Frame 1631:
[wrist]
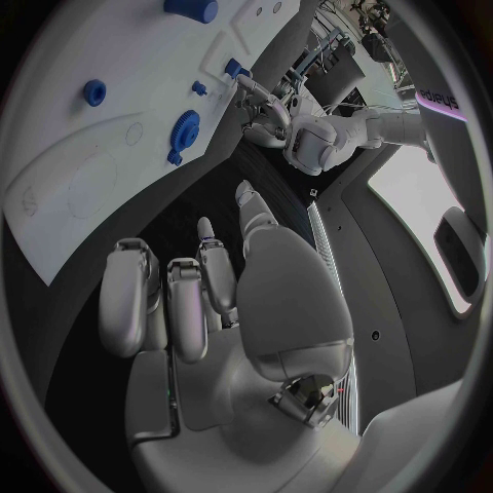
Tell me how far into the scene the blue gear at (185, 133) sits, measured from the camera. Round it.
17cm

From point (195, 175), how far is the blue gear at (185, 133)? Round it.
27cm

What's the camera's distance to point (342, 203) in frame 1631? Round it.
217cm

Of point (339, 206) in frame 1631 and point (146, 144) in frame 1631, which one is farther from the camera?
point (339, 206) in frame 1631

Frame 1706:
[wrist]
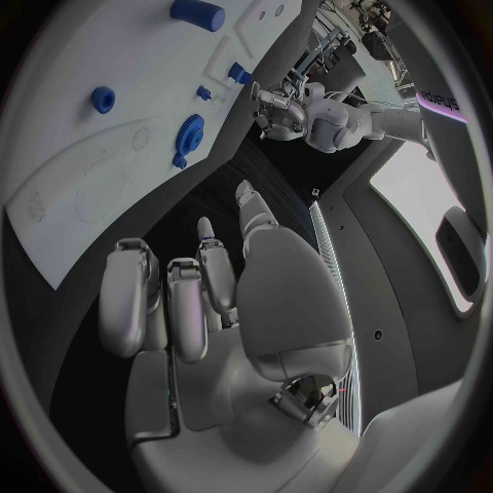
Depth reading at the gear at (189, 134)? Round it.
18cm

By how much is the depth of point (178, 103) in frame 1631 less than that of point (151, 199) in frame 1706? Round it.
10cm

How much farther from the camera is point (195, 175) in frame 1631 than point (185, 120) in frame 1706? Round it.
27cm

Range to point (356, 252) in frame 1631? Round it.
159cm

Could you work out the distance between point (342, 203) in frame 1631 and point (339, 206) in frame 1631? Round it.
8cm

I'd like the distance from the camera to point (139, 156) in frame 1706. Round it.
13cm

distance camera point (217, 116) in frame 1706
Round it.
24cm

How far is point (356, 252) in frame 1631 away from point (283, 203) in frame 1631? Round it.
127cm

